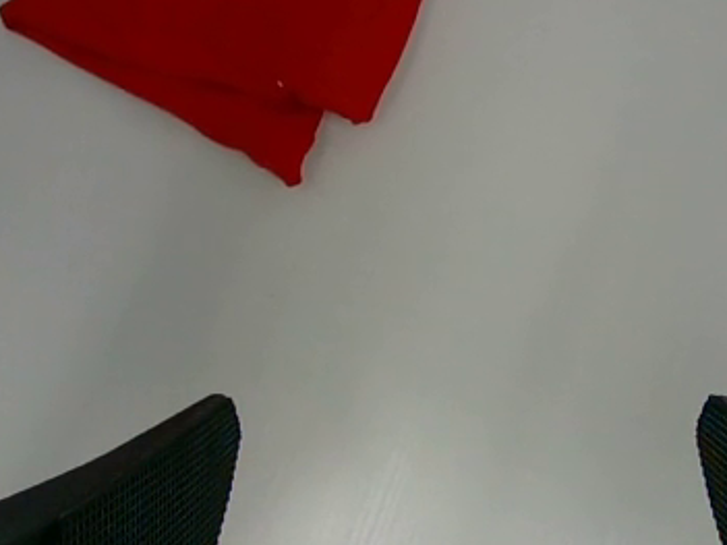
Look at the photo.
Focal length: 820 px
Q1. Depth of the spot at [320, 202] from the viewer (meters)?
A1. 0.528 m

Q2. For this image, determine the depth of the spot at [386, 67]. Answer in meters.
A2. 0.522 m

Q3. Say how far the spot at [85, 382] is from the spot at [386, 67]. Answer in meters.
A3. 0.262 m

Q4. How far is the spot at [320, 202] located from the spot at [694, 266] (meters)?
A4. 0.257 m

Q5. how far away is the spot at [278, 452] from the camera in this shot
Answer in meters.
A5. 0.500 m

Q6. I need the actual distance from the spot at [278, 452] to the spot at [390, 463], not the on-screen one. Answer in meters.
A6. 0.068 m

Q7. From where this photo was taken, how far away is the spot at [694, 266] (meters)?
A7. 0.537 m

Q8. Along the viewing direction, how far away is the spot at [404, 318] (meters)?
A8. 0.518 m

